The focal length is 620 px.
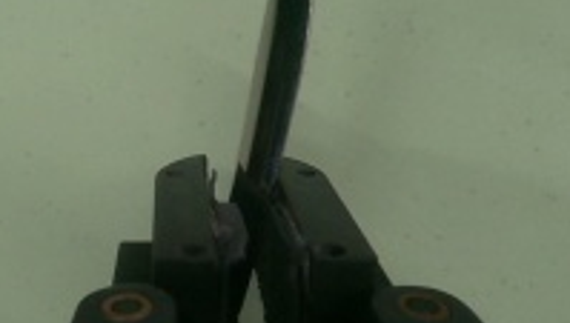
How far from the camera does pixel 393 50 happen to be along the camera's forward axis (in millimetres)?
127

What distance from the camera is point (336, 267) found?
0.247 ft

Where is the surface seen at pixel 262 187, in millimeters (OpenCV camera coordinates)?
(-4, 4, 93)

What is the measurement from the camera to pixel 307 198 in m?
0.088

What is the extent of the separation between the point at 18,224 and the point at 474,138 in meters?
0.094

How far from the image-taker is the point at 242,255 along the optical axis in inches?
3.45

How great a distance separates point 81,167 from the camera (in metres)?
0.129

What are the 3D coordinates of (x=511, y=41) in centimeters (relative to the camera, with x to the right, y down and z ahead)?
(4.1, -2.2, 12.5)

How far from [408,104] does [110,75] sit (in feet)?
0.203

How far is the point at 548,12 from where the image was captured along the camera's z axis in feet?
0.410

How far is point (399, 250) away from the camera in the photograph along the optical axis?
0.395 feet

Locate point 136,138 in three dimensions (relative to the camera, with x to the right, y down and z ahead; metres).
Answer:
(-0.032, -0.005, 0.129)

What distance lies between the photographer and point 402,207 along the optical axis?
0.399 feet

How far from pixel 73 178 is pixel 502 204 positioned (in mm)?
85

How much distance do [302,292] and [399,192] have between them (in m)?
0.051

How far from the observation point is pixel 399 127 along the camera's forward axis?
124 mm
